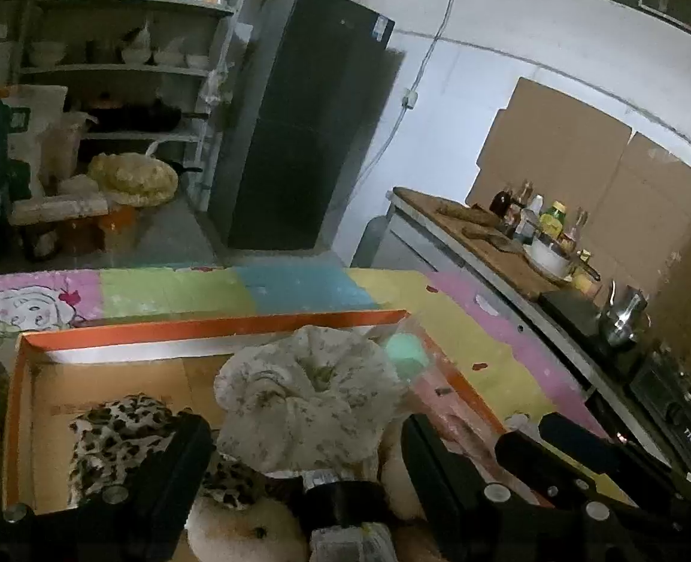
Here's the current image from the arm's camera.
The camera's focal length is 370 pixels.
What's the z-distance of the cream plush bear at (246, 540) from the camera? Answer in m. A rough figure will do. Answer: 0.11 metres.
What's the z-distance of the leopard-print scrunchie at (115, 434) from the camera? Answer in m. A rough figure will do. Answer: 0.13 metres.
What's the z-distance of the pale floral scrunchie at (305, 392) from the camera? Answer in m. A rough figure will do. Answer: 0.15 metres.
